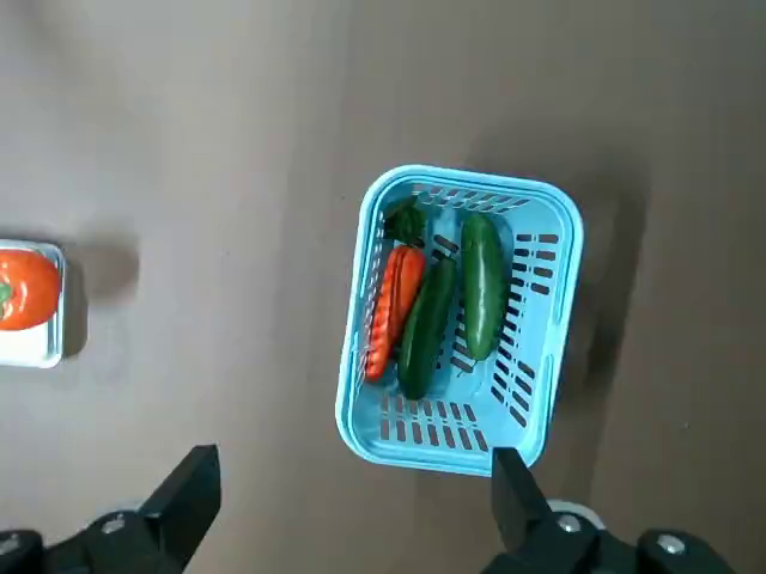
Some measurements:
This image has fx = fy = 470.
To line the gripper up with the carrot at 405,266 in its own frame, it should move 3.0 centimetres right and 3.8 centimetres up.
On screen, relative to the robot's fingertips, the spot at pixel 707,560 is lower.
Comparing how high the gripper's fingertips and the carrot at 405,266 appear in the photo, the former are lower.
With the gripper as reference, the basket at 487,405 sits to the right.
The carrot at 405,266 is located 37.3 centimetres from the end effector's fingertips.
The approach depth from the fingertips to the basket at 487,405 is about 37.8 centimetres.
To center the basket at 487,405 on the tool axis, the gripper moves 12.9 centimetres right and 12.8 centimetres down.
